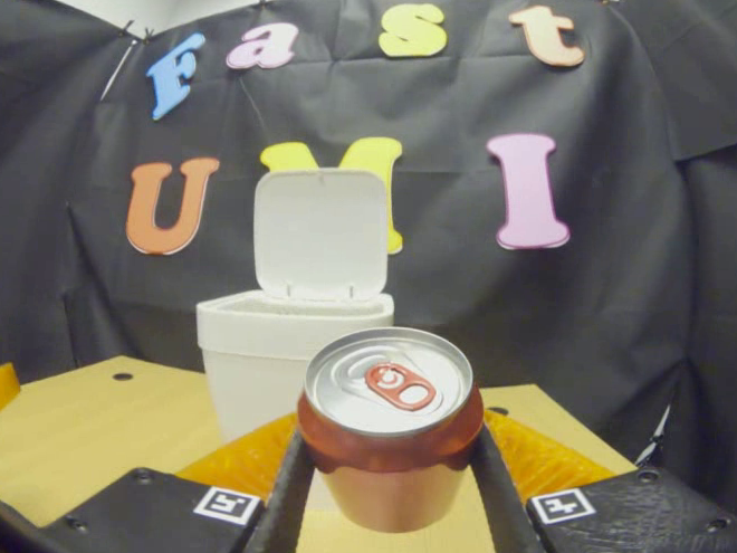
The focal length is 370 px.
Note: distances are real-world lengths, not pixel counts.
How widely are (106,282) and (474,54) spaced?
1.280m

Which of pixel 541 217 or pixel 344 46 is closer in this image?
pixel 541 217

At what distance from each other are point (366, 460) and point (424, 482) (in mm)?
25

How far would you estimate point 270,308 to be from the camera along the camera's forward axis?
1.540ft

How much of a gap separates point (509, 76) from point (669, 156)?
1.580 feet

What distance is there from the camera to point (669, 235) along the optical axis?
623 millimetres

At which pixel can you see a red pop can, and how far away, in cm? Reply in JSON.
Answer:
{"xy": [388, 429], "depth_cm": 9.3}

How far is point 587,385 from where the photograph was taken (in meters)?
0.694

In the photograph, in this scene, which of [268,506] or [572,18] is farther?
[572,18]

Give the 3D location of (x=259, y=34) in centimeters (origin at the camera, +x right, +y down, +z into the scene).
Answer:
(-37.6, -86.1, 85.0)

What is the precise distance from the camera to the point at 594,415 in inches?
26.94

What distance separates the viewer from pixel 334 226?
1.595 ft

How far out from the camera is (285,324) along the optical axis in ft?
1.024

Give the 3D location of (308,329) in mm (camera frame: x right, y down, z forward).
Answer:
(-53, 53, 311)

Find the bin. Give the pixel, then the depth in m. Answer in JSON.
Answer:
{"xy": [261, 355], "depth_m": 0.317}

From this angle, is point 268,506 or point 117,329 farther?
point 117,329

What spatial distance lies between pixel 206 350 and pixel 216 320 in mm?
40

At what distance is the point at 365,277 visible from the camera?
48.9 cm

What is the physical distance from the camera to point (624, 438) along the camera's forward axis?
0.670 m
